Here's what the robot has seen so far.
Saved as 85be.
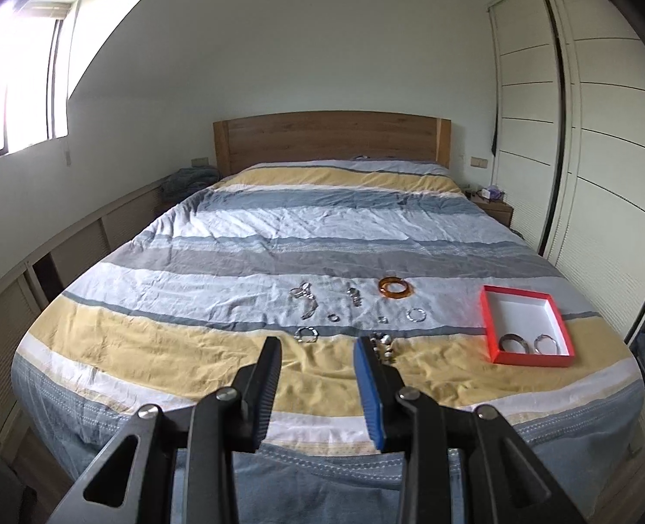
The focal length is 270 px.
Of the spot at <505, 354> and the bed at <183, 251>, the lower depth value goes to the spot at <505, 354>.
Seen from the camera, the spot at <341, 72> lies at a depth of 1651 mm.
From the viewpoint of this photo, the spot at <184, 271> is 688 mm away.
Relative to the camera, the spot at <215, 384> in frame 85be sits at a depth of 374 mm.
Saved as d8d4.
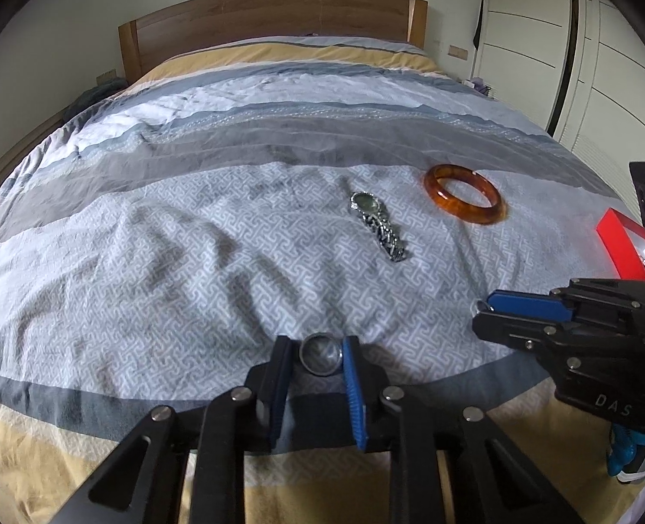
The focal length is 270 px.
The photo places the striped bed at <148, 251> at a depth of 142 mm.
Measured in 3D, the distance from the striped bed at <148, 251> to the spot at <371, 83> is 631 mm.
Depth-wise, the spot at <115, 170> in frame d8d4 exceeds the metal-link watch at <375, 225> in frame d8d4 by 65 mm.
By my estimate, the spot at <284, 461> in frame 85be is 255 mm from the camera.
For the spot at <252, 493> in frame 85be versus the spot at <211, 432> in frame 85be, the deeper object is the spot at <252, 493> in frame 85be.
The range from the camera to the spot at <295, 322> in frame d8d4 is 118 mm.
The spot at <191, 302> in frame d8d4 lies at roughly 121 mm from the camera.
